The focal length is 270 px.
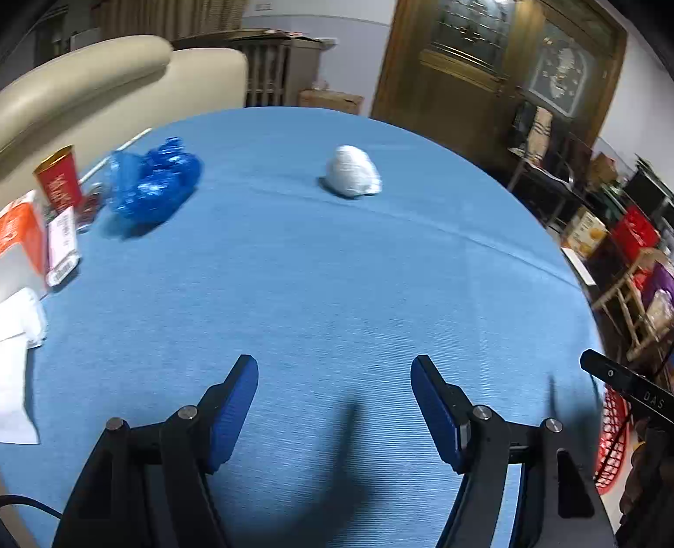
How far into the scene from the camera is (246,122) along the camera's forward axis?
44.1cm

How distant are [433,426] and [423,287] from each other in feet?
0.484

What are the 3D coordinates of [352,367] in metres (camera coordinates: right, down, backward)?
(0.010, 0.058, -0.160)

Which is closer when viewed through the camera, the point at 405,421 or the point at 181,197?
the point at 405,421

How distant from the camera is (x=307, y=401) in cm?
14.1

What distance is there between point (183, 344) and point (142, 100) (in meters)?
0.562

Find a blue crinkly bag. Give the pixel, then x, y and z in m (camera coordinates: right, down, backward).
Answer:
[152,184], at (-0.163, -0.082, -0.187)

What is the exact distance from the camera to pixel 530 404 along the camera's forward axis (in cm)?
15.4

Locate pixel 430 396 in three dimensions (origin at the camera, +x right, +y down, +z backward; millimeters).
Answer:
(35, 45, -88)

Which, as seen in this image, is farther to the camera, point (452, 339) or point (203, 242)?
point (203, 242)

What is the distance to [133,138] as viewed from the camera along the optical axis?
0.360 m

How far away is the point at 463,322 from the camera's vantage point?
0.653ft

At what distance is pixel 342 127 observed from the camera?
1.551 ft

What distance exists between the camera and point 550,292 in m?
0.251

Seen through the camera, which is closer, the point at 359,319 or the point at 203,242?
the point at 359,319

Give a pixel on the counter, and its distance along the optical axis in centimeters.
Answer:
(333, 274), 20.9 centimeters

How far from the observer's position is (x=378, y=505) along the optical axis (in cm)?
10.4

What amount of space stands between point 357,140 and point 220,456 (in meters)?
0.476

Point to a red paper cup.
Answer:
(58, 180)

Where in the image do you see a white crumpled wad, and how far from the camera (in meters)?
(353, 177), 0.269 meters

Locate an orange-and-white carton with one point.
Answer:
[12,239]

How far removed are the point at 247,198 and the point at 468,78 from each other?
8.204 ft
